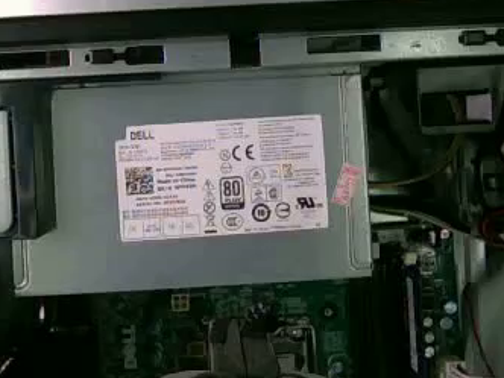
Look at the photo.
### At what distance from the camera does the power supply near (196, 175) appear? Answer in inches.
8.8in.

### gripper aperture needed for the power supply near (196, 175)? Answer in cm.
10.6cm.

